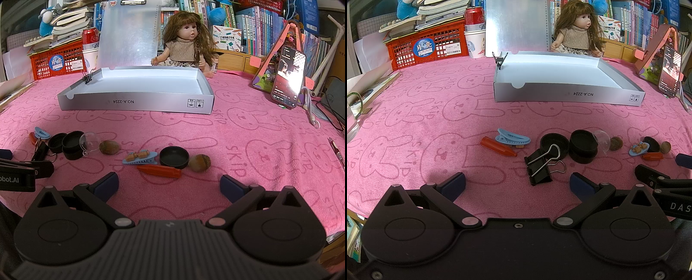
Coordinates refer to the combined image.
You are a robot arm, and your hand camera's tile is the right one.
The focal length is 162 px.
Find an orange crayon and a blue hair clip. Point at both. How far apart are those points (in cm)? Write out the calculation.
Orange crayon: pixel (498, 147), depth ≈ 17.4 cm
Blue hair clip: pixel (512, 138), depth ≈ 17.9 cm
Gap across the image ≈ 1.8 cm
Depth gap = 17.9 - 17.4 = 0.5 cm
Total distance = sqrt(gap across the image^2 + depth gap^2) = sqrt(1.8^2 + 0.5^2) = 1.9 cm
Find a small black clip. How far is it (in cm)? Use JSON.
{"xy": [499, 60], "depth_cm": 32.9}
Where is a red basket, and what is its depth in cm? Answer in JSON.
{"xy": [427, 48], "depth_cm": 48.2}
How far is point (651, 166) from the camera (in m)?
0.159
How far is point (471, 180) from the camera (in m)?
0.153
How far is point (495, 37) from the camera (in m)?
0.446
